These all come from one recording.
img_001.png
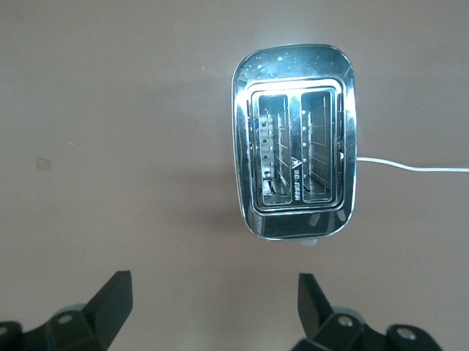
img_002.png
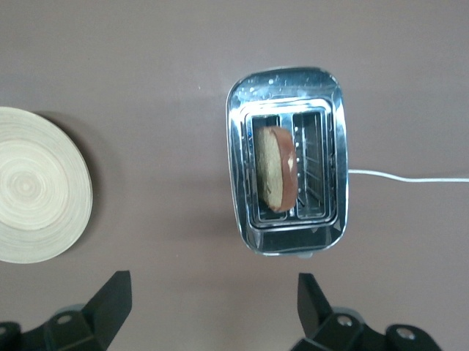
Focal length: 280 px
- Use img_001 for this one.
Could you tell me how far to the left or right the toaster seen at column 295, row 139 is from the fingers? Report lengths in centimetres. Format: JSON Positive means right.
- {"right_cm": 8.7}
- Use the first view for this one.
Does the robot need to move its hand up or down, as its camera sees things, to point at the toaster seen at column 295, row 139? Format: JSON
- {"result": "up"}
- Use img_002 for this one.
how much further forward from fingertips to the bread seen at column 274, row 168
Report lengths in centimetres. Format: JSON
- {"result_cm": 17.8}
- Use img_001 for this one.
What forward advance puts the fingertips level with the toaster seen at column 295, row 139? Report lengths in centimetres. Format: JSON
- {"result_cm": 20.8}
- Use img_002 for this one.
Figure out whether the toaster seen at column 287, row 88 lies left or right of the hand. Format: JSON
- {"result": "right"}
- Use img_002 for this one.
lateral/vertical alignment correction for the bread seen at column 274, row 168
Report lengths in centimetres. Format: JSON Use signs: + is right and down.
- {"right_cm": 5.8, "down_cm": -4.9}
